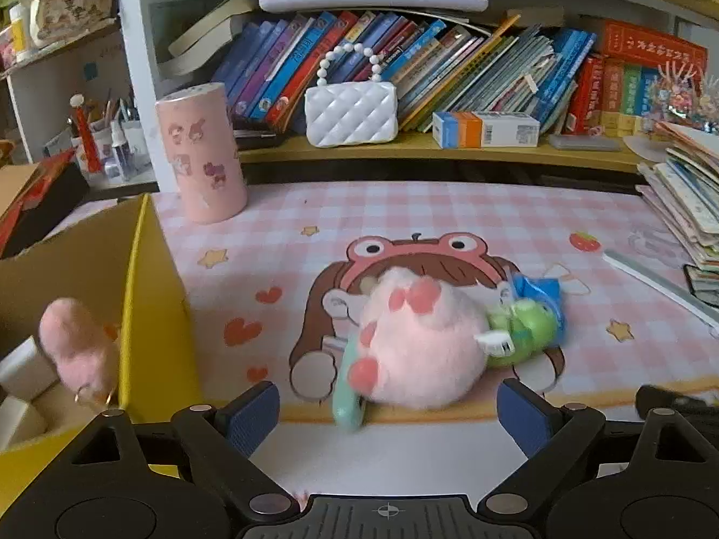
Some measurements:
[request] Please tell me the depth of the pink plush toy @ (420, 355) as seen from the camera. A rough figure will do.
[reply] 22 centimeters
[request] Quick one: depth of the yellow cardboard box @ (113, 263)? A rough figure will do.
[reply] 27 centimeters
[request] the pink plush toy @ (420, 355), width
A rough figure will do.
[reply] 8 centimeters
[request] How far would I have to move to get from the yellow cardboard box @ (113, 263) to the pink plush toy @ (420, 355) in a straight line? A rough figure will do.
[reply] 26 centimeters
